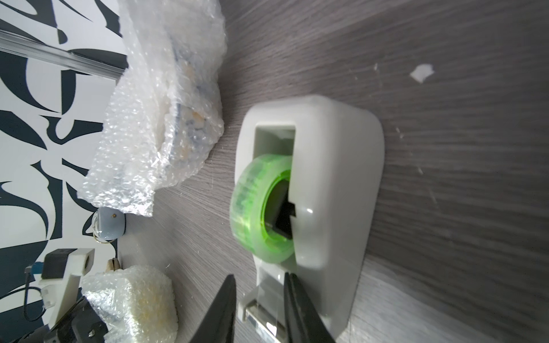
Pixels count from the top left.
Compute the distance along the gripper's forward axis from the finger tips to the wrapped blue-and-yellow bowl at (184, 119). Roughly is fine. The forward distance from the fingertips along the gripper's pointing direction to the wrapped blue-and-yellow bowl at (184, 119) is 8 cm.
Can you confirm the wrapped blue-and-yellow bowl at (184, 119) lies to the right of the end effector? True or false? false
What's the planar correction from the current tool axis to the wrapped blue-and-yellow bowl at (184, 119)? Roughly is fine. To line the gripper up with the wrapped blue-and-yellow bowl at (184, 119) in its own frame, it should move 6 cm to the left and 6 cm up.
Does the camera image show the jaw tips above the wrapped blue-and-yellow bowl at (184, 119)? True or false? False.
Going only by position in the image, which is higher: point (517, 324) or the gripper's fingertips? In the image, the gripper's fingertips appear higher than point (517, 324).
